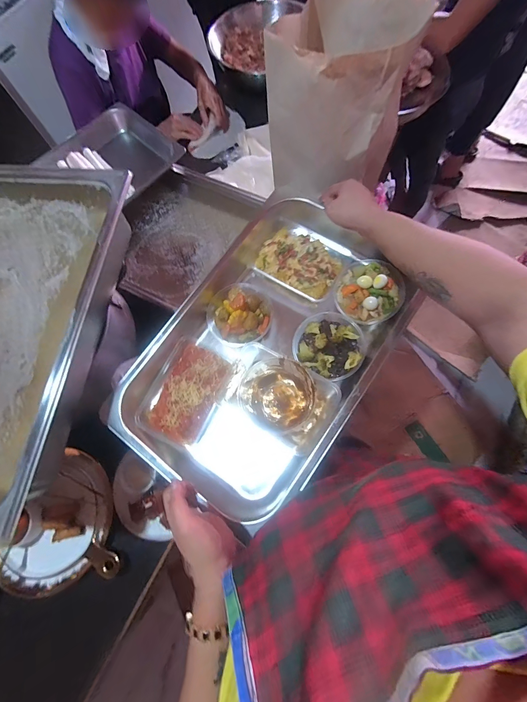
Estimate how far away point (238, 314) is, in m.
0.53
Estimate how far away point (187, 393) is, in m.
0.48
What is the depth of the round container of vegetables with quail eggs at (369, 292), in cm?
51.1
